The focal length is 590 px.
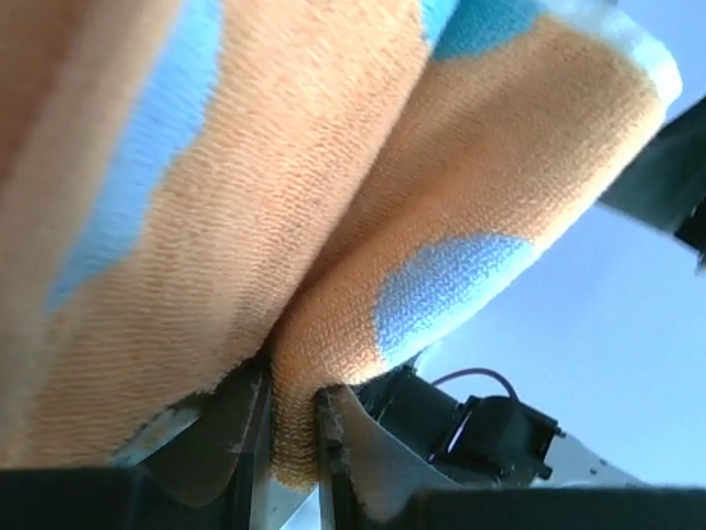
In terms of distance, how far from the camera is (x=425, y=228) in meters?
0.128

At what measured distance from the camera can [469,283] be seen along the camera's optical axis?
0.421 feet

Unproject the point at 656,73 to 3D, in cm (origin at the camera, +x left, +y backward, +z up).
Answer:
(-5.8, -12.0, 3.6)

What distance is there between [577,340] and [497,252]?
2.366 feet

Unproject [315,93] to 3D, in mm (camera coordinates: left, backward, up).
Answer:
(6, -95, 27)

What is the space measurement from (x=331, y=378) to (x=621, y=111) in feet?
0.259

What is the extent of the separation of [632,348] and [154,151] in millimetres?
794

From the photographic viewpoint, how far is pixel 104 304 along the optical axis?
0.080 metres

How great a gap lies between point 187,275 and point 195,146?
0.077 ft

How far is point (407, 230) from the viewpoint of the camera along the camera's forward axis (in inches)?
5.09

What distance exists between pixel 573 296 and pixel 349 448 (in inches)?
29.60

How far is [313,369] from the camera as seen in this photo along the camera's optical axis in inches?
5.04

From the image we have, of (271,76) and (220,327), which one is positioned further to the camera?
(220,327)

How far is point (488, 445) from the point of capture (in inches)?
19.07

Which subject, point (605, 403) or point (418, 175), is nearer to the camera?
point (418, 175)

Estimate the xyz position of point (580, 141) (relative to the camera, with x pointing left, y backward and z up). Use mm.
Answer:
(-45, -122, 24)

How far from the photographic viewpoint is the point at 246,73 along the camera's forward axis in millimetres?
78

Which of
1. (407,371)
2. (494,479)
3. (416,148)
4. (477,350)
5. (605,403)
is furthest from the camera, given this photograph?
(477,350)

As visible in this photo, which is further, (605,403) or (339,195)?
(605,403)

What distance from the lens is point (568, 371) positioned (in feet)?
2.617

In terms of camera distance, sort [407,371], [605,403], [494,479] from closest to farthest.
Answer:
[494,479] < [407,371] < [605,403]

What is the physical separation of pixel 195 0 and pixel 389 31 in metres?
0.048

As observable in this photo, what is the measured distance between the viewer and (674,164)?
0.868ft
